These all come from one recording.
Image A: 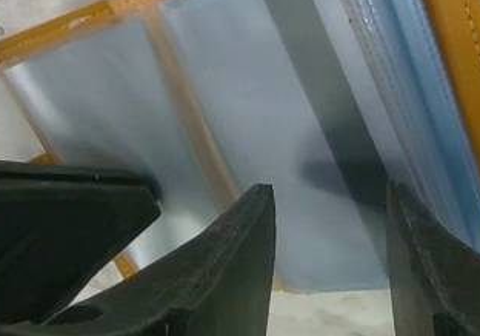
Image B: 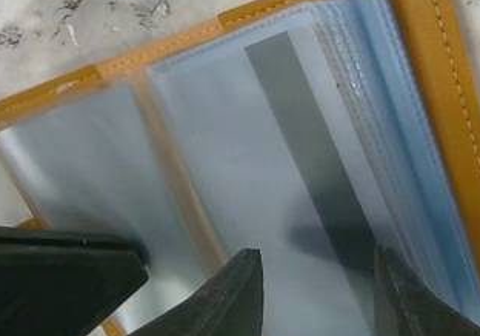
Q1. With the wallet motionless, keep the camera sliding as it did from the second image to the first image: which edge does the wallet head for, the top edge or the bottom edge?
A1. The top edge

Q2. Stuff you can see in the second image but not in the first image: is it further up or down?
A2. Up

